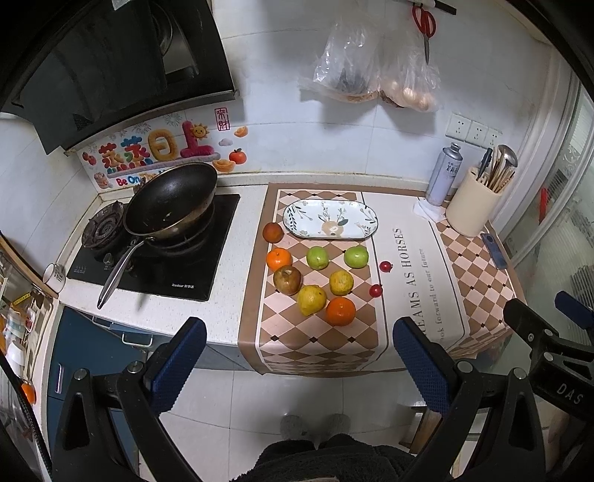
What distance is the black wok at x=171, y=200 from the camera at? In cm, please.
approx. 65.9 cm
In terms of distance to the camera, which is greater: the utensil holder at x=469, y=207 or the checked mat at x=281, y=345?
the utensil holder
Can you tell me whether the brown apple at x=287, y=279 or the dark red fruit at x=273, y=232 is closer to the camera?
the brown apple
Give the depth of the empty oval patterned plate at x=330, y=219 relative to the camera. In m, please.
approx. 0.675 m
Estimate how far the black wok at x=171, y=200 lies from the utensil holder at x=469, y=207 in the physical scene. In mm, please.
approx. 978 mm
